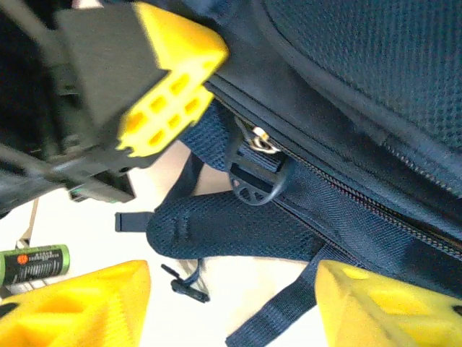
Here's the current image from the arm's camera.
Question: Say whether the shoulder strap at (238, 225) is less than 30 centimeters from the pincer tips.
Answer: Yes

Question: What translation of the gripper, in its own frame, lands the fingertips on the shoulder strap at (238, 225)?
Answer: Right 0.5 centimeters; down 7.9 centimeters; forward 13.2 centimeters

